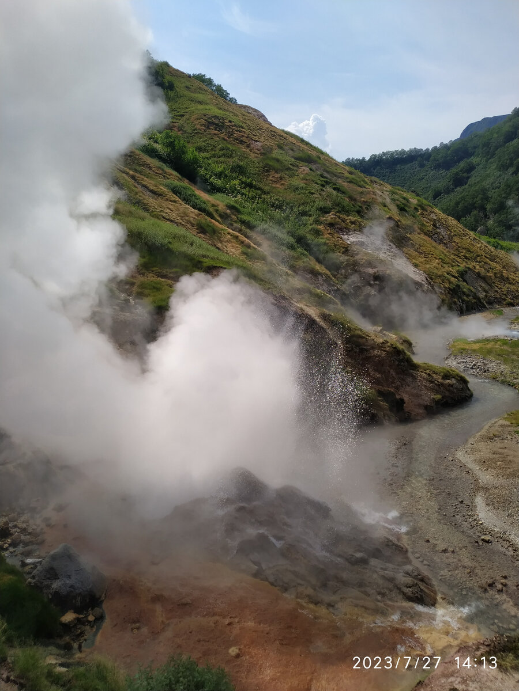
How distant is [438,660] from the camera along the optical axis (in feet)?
22.3

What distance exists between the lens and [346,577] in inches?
326

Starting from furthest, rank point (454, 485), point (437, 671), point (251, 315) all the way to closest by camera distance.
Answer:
point (251, 315), point (454, 485), point (437, 671)

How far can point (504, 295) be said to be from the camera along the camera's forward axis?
140 ft

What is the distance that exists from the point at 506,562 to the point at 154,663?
7604 mm

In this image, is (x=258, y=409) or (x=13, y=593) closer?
(x=13, y=593)

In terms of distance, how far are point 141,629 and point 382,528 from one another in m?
5.83

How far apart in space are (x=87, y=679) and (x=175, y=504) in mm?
4133

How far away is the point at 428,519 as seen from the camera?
11.1 metres

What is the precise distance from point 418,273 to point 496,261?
1825 cm

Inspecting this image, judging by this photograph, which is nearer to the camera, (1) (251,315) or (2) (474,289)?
(1) (251,315)

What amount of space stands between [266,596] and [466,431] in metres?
11.2

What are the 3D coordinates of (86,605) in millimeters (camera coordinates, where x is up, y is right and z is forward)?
(-4168, -2774, 7199)

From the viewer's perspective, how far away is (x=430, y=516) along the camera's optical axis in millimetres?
11203

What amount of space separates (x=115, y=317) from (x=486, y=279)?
1556 inches

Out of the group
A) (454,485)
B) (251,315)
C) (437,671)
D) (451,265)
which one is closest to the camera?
(437,671)

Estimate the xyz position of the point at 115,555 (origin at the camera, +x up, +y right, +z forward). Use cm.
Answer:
(-389, -266, 831)

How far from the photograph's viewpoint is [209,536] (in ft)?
28.9

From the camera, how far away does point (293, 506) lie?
981 centimetres

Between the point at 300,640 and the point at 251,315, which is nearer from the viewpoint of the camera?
the point at 300,640

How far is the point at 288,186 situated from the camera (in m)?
40.9

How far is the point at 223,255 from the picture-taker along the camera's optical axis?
1983cm

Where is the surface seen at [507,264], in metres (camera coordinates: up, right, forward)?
(8.91, 27.24, 49.47)
